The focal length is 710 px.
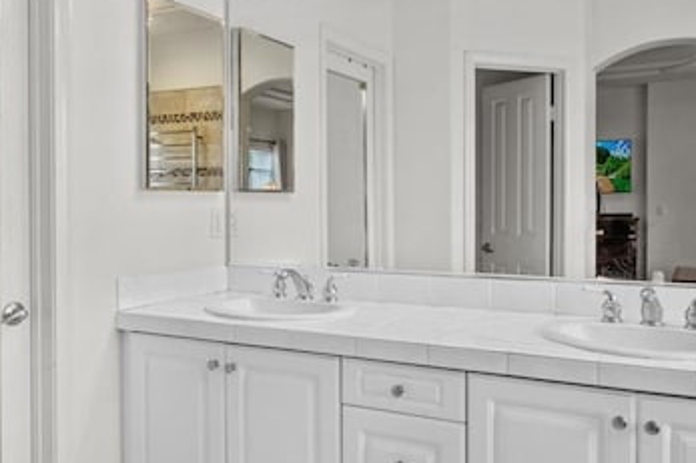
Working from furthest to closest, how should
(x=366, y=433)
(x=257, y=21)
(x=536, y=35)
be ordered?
(x=257, y=21) > (x=536, y=35) > (x=366, y=433)

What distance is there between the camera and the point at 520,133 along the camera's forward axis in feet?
7.43

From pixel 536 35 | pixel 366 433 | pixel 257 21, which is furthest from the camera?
pixel 257 21

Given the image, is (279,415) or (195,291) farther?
(195,291)

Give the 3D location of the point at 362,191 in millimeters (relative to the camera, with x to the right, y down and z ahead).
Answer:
(51, -147, 2556)

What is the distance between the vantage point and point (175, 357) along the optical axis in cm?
220

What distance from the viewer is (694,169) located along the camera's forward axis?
80.7 inches

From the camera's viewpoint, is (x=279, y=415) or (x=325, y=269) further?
(x=325, y=269)

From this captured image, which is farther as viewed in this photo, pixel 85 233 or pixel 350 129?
pixel 350 129

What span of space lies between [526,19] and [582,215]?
2.16 feet

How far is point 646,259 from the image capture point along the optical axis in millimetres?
2115

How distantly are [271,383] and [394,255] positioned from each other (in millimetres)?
712

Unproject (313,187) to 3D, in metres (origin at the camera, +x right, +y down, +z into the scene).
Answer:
(-0.13, -0.17, 2.66)

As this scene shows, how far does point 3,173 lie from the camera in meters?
2.01

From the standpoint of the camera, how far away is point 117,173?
229cm

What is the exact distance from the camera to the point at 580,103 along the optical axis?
2.17 m

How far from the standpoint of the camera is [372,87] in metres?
2.53

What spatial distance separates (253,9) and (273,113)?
415 millimetres

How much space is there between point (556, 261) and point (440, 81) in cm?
72

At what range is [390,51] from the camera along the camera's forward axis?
2.50 metres

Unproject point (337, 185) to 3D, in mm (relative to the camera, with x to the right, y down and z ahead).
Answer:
(-37, -171, 2603)

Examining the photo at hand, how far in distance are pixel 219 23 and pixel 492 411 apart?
6.02 feet

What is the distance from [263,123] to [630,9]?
4.47 feet
